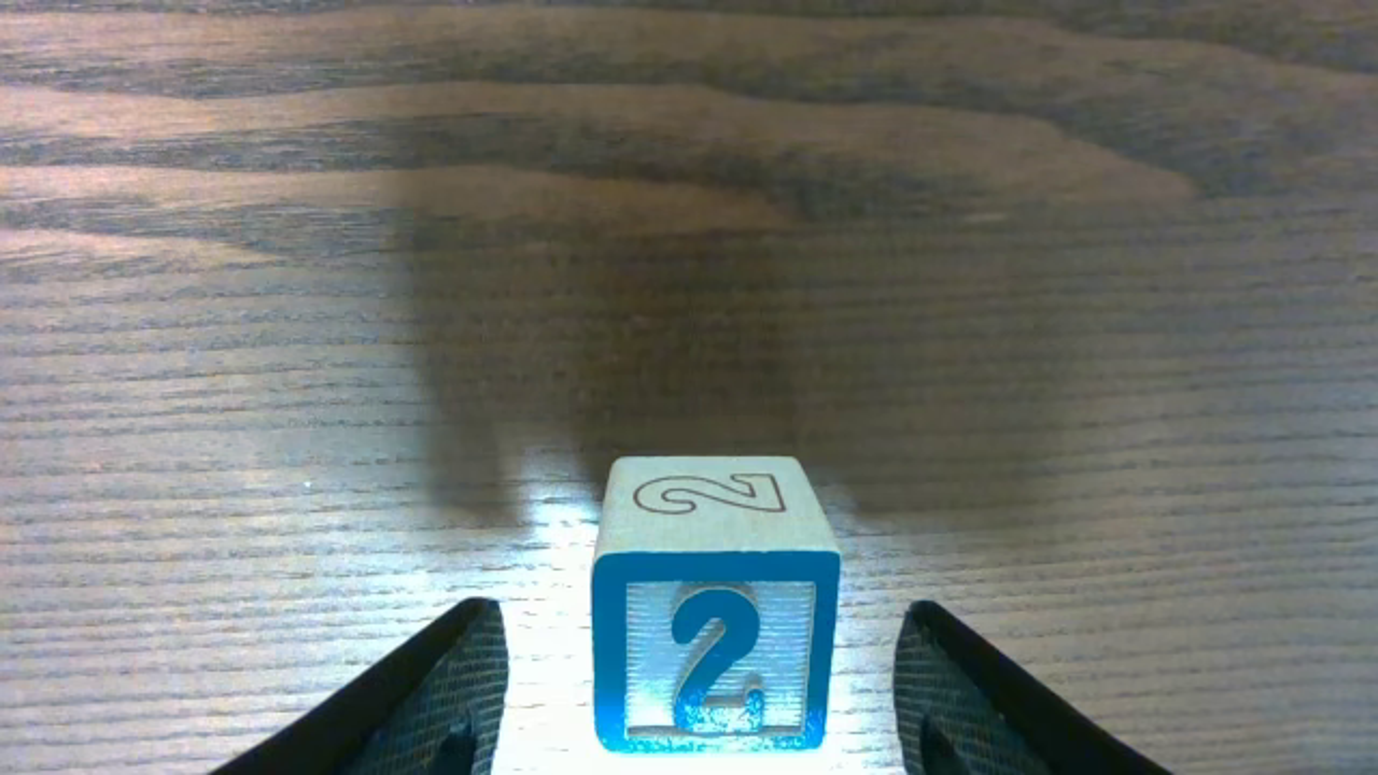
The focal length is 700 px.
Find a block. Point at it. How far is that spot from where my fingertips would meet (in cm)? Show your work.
Where the fingertips would meet: at (687, 636), depth ≈ 9.5 cm
Block: at (715, 560), depth ≈ 8.2 cm
Ahead = object depth - fingertip depth = 8.2 - 9.5 = -1.3 cm
Right of the fingertips ≈ 0.3 cm
Down from the fingertips ≈ -1.4 cm
Total distance = √(ahead² + right² + down²) = √((-1.3)² + 0.3² + (-1.4)²) = 1.9 cm
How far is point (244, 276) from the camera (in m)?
0.102
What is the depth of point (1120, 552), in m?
0.120
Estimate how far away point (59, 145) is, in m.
0.096
